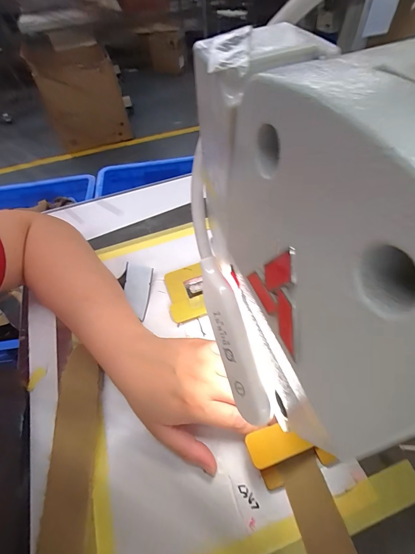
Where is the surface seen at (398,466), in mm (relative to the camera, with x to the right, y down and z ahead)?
(154, 153, 227)

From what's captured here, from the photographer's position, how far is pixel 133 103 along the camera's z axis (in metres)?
2.277

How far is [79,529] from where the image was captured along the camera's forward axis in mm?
219

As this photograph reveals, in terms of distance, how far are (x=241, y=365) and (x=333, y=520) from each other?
0.156 m

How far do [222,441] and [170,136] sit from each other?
211.1 cm

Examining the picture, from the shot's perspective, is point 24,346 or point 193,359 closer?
point 193,359

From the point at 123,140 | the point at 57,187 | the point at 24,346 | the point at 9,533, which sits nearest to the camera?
the point at 9,533

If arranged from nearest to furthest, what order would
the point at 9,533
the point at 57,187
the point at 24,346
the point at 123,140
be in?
1. the point at 9,533
2. the point at 24,346
3. the point at 57,187
4. the point at 123,140

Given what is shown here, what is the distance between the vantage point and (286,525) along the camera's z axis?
8.35 inches

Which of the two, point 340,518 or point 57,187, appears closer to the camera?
point 340,518

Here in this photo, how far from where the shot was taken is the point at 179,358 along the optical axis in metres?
0.244

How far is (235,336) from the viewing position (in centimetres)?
17.2

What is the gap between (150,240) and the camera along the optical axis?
1.294 ft

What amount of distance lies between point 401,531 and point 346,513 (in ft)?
0.123

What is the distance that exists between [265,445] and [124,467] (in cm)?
12.4

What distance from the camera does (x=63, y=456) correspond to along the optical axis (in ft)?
0.796

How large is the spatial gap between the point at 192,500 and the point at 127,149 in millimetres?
2341

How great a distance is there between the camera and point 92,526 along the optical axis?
22.1 centimetres

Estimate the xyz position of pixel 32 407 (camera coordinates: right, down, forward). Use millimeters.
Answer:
(-173, 129, 278)

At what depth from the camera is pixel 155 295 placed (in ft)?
1.118

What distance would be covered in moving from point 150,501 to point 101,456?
0.182 feet

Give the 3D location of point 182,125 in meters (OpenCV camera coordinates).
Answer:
(-0.196, -1.209, 2.242)
